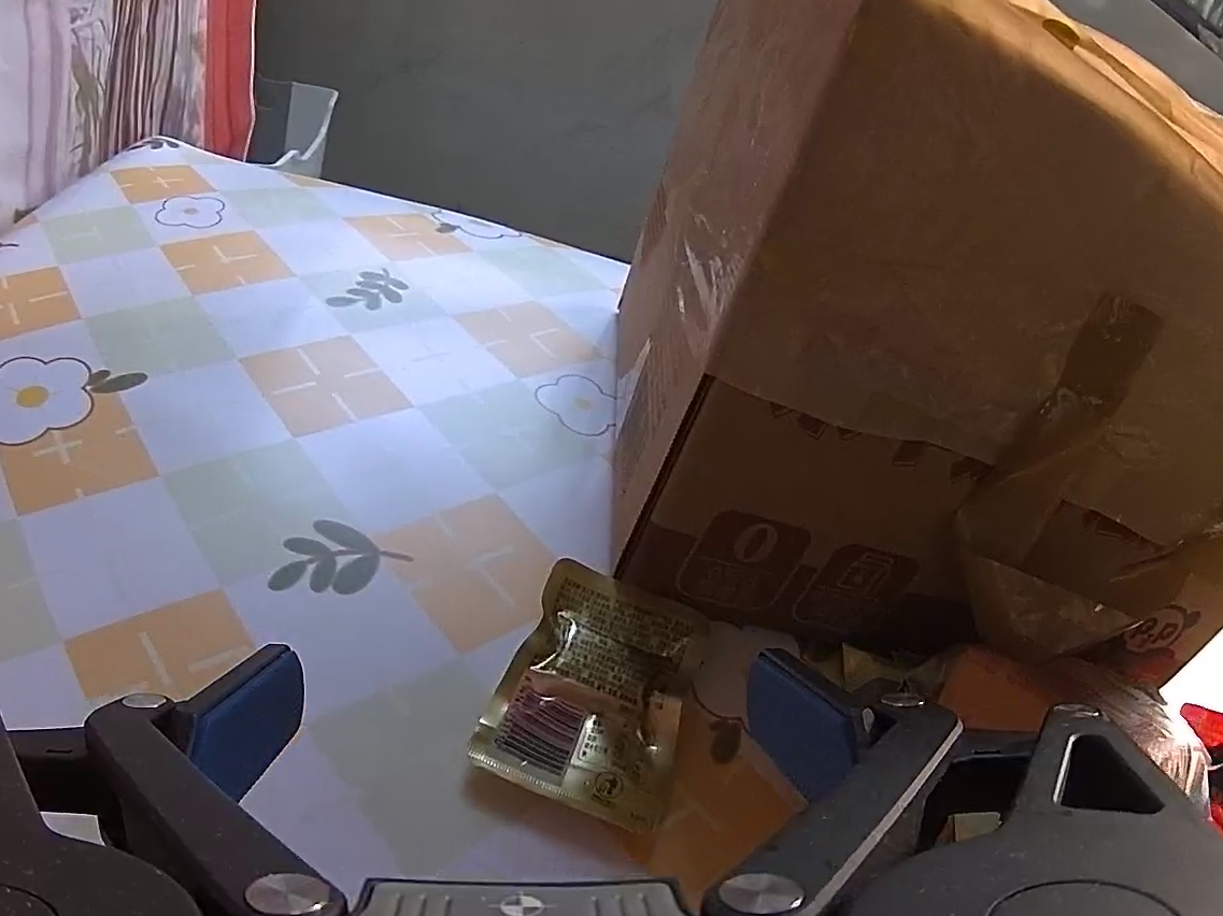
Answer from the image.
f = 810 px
The width of the gold sachet is 56 millimeters.
From the camera's viewpoint, the closer of the cardboard box at pixel (x=984, y=339) and the gold sachet is the cardboard box.
The 3D distance between the cardboard box at pixel (x=984, y=339) and the gold sachet at pixel (x=579, y=723) comes to 162 millimeters.
